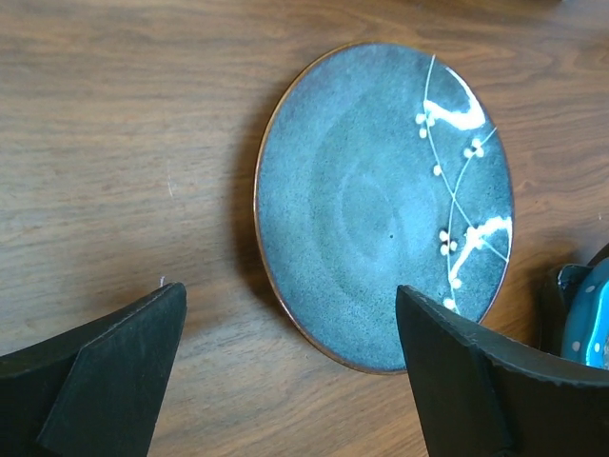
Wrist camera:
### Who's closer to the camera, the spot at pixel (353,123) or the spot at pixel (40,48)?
the spot at pixel (40,48)

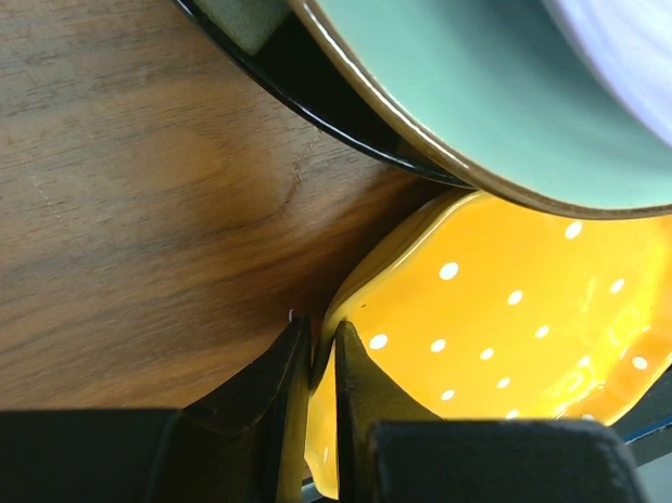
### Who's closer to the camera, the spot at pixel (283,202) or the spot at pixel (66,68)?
the spot at pixel (66,68)

